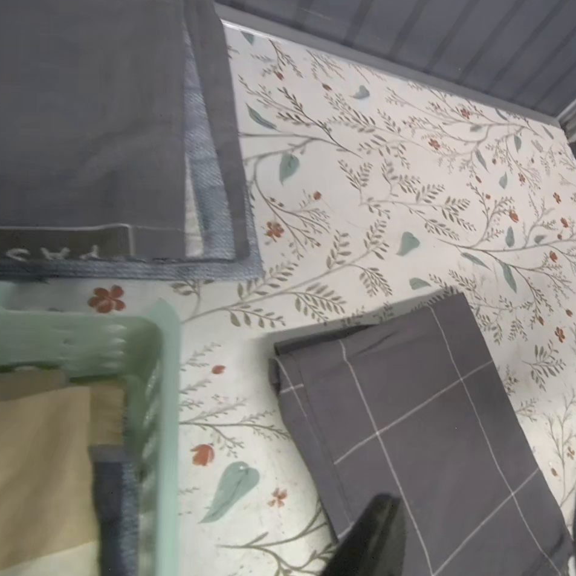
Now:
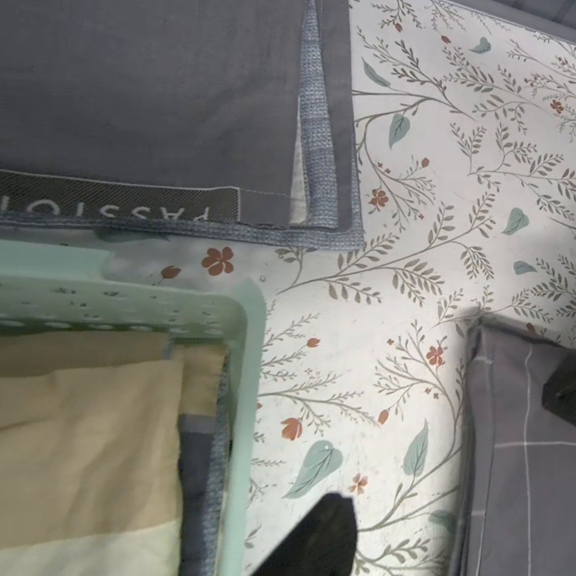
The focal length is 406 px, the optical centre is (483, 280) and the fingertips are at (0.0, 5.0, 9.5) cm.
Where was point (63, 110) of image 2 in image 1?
out of view
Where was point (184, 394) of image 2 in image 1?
[92, 422]
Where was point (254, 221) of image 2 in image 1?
[147, 256]
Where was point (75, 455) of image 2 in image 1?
out of view
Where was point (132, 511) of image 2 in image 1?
[45, 536]
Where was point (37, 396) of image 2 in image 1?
out of view
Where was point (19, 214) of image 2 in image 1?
out of view
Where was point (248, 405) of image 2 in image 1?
[170, 425]
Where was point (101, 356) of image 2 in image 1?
out of view
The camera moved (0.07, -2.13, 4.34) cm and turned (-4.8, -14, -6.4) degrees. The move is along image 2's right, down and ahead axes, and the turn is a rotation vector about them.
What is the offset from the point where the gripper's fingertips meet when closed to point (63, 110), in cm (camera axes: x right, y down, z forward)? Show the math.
Match in image 1: out of view, so can't triangulate
Estimated depth ~ 20.2 cm
Right of the camera ~ -20.9 cm
Down from the camera ~ -7.9 cm
Offset = (right, down, depth) - fingertips = (-20.9, -7.9, 20.2) - (0.0, 5.0, 9.5) = (-20.9, -12.9, 10.7) cm
Between the fingers? no
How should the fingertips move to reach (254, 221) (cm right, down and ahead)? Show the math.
Match in image 1: (147, 256)
Lens distortion: small
Without the rotation = (147, 256) rotated by (4.8, 14, 6.4) degrees = (291, 200)
Shift in x = 291 - 254 = 37 px
Pixels from centre = 291 - 483 = -192 px
Depth = (focal length * move right - pixels from centre * move ahead) / shift = (406 * 0.07 - (-192) * 4.34) / 37 = (28.42 - (-833.28)) / 37 = 861.7 / 37 = 23.3 cm
Right of the camera ~ -13.2 cm
Down from the camera ~ -3.2 cm
Offset = (right, down, depth) - fingertips = (-13.2, -3.2, 23.3) - (0.0, 5.0, 9.5) = (-13.2, -8.2, 13.8) cm
Between the fingers? no
